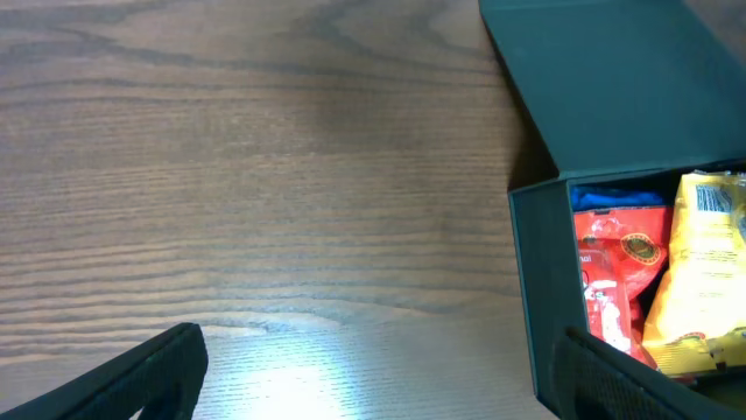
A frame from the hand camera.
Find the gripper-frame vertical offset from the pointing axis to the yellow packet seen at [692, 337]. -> down by 14.3 centimeters
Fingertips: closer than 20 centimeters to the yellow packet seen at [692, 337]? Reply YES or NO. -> NO
